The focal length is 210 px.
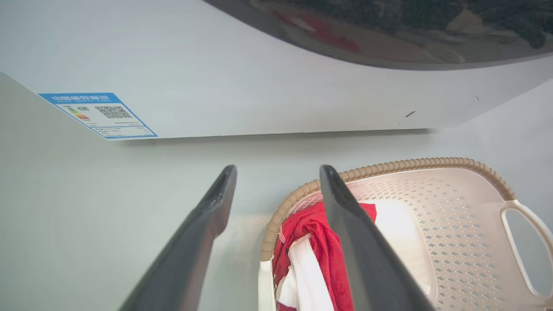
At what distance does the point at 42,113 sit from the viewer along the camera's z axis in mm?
300

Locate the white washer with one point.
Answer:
(259, 78)

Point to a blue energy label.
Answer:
(96,115)

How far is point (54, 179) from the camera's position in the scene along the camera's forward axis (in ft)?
0.955

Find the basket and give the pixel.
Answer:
[453, 224]
